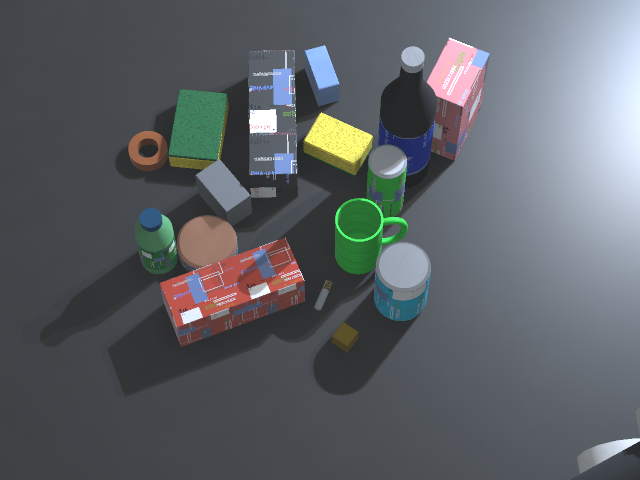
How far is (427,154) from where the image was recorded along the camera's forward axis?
7.513ft

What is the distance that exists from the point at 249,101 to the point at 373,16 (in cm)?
27.3

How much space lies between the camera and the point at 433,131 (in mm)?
2320

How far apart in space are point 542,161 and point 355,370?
0.426 metres

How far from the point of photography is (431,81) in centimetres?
224.2

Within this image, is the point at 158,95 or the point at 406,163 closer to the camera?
the point at 406,163

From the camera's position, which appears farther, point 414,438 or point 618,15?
point 618,15

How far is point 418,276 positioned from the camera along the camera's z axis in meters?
2.170

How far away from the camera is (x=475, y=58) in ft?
7.408

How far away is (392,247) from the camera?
2.189 meters

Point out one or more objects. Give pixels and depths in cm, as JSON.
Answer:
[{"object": "bottle", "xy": [409, 115], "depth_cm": 217.0}, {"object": "block", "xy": [345, 337], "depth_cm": 222.3}]

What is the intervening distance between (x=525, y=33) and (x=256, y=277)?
59.4cm

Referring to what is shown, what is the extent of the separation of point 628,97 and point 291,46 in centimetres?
51.0

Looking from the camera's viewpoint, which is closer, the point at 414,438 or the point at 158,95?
the point at 414,438

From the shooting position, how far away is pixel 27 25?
97.21 inches

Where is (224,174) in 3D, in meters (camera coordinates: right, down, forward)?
(-0.135, -0.093, 2.296)

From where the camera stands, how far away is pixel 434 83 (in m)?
2.241

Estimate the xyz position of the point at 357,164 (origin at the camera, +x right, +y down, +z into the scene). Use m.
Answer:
(0.054, -0.108, 2.330)
